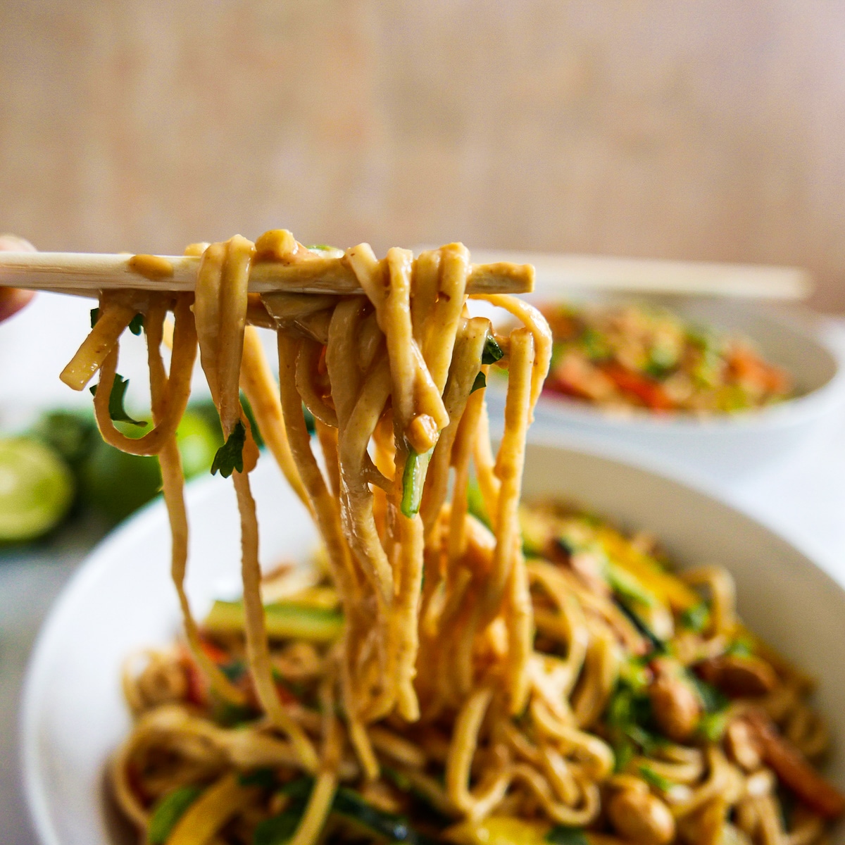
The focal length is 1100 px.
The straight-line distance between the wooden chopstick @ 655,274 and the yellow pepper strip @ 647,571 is 306 mm.
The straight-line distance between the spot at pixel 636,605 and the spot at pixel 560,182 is 483 mm.
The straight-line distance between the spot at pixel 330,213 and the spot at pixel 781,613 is 481 mm.
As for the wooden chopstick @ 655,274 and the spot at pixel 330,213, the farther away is the spot at pixel 330,213.
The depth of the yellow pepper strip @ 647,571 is 340 mm.
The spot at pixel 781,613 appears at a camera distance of 322 mm.
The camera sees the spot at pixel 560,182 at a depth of 753 mm.
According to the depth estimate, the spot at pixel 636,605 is 324 mm from the camera.
